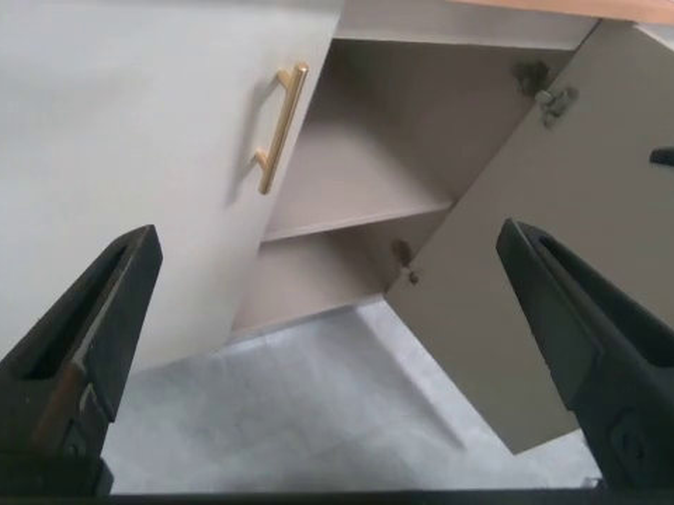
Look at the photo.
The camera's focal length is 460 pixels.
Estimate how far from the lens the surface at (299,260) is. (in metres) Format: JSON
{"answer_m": 0.962}
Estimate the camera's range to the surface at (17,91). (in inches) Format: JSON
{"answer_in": 10.6}
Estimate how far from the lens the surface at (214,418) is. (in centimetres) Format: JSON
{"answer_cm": 84.6}
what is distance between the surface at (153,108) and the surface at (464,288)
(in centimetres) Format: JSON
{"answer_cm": 64.7}
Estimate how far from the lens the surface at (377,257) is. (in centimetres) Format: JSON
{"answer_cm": 100.4}
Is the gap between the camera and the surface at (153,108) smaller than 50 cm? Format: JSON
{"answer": true}
